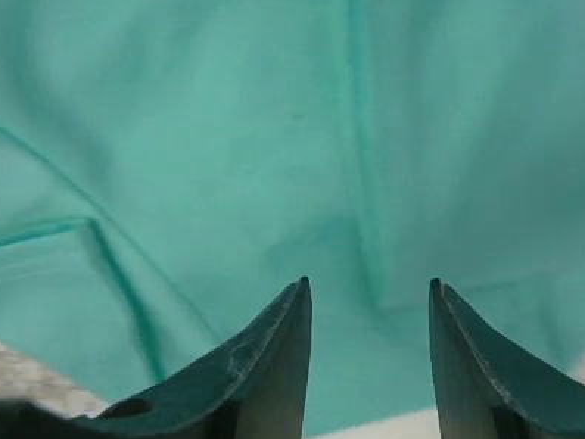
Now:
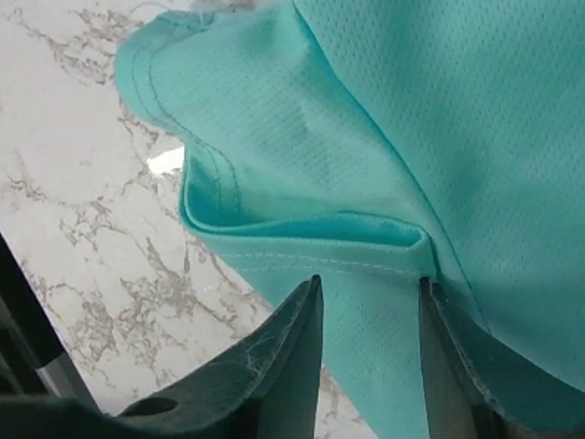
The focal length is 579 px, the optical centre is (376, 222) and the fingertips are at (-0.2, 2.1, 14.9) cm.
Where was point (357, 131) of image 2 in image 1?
[6, 148]
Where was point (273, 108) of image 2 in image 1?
out of view
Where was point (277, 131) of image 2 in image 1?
out of view
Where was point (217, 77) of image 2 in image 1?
out of view
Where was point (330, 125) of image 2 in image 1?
out of view
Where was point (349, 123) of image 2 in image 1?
out of view
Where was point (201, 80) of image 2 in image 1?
out of view
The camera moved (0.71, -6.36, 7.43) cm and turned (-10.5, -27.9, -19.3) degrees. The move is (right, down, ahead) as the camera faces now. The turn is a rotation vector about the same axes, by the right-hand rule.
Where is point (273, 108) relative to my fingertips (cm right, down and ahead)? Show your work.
Match in image 1: out of view, so can't triangulate
Depth by eye ≈ 13.3 cm
Right of the camera = (x − centre x) × depth / focal length = (273 − 376) × 13.3 / 579 = -2.4 cm
Down from the camera = (y − centre y) × depth / focal length = (108 − 222) × 13.3 / 579 = -2.6 cm
Offset = (right, down, depth) − fingertips = (-2.4, -2.6, 13.3) − (-0.2, 2.1, 14.9) = (-2.2, -4.7, -1.6) cm
Between the fingers? no
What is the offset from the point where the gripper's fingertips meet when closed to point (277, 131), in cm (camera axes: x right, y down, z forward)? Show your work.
Match in image 1: out of view, so can't triangulate
Depth by eye ≈ 13.7 cm
Right of the camera = (x − centre x) × depth / focal length = (277 − 376) × 13.7 / 579 = -2.3 cm
Down from the camera = (y − centre y) × depth / focal length = (131 − 222) × 13.7 / 579 = -2.2 cm
Offset = (right, down, depth) − fingertips = (-2.3, -2.2, 13.7) − (-0.2, 2.1, 14.9) = (-2.1, -4.3, -1.2) cm
Between the fingers? no
